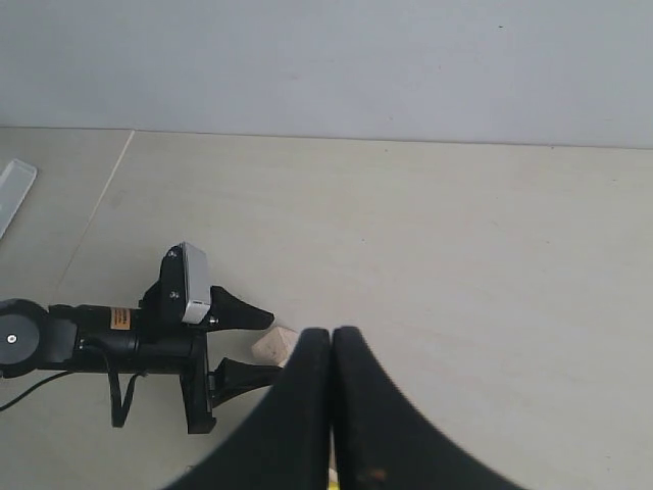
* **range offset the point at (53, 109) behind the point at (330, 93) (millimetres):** 558
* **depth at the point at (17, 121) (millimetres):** 1394
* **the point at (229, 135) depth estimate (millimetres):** 810
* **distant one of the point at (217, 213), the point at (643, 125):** point at (217, 213)
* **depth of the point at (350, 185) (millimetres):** 618
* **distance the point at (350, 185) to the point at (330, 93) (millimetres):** 114
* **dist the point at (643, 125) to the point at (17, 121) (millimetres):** 1488
